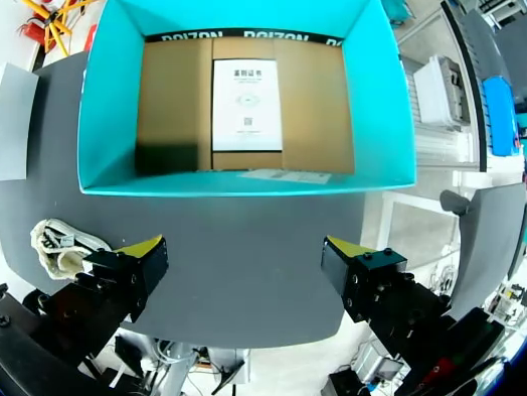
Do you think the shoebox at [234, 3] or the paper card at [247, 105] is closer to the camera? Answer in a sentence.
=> When the shoebox at [234, 3] and the paper card at [247, 105] are compared by distance to the camera, the closer is the shoebox.
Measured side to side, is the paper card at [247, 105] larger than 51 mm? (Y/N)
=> Y
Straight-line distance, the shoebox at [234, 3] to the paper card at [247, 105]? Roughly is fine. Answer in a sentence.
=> The distance from the shoebox at [234, 3] to the paper card at [247, 105] is 0.17 m.
